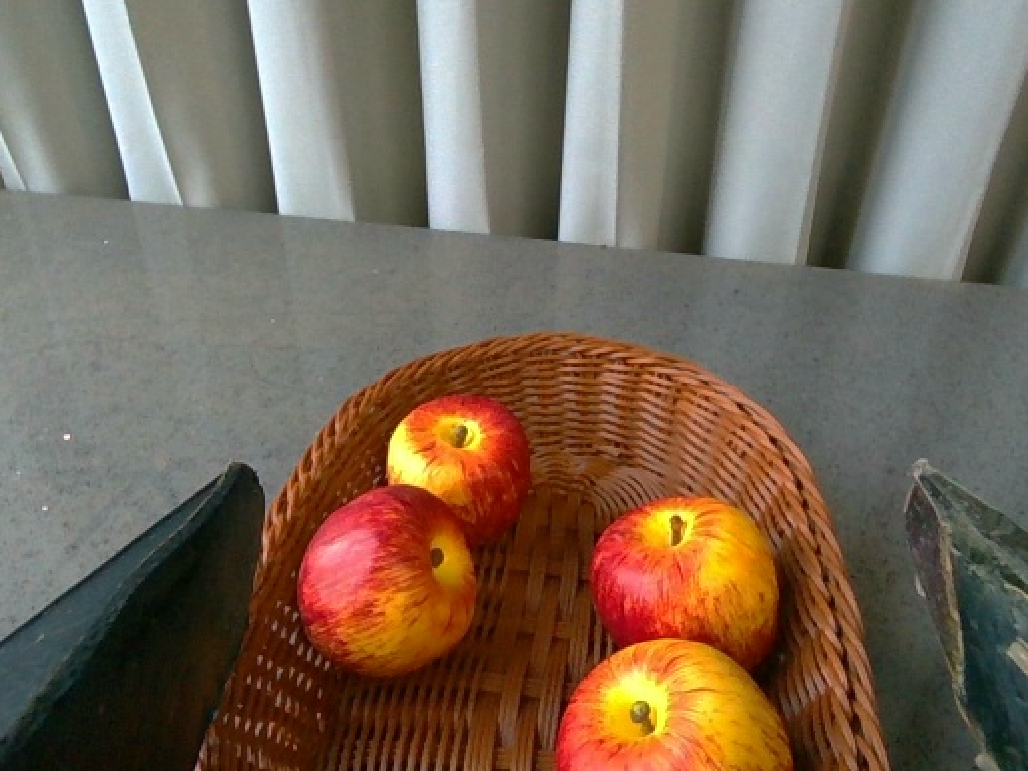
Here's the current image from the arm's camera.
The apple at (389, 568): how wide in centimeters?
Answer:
~6.9 centimeters
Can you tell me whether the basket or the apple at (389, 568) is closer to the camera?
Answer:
The apple
